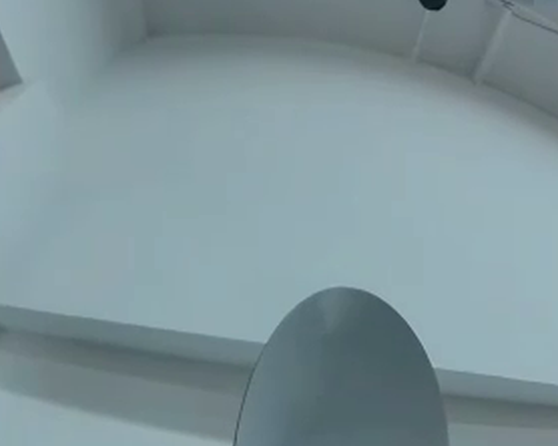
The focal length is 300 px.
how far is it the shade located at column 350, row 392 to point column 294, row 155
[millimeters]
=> 713 mm
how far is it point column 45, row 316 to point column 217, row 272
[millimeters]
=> 347 mm
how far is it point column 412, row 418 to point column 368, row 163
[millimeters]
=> 745 mm
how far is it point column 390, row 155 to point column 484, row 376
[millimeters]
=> 604 mm
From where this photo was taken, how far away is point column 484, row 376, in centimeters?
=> 46.2 cm
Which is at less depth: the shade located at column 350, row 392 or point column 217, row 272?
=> the shade located at column 350, row 392
